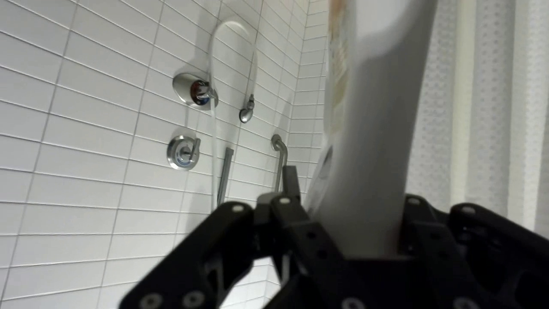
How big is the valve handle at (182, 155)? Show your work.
Physical size: about 12.1 cm
Edges: (181, 169), (184, 135)
Apparent size = sqrt((184 - 181)^2 + (169 - 135)^2) = 34 px
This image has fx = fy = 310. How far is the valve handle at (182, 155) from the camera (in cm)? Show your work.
Distance from the camera = focal length * physical size / apparent size = 310 * 12.1 / 34 = 110.3 cm
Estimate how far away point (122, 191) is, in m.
0.934
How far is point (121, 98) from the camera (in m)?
0.933
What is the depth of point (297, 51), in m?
1.738
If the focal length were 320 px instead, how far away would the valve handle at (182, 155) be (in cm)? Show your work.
Distance from the camera = focal length * physical size / apparent size = 320 * 12.1 / 34 = 113.9 cm
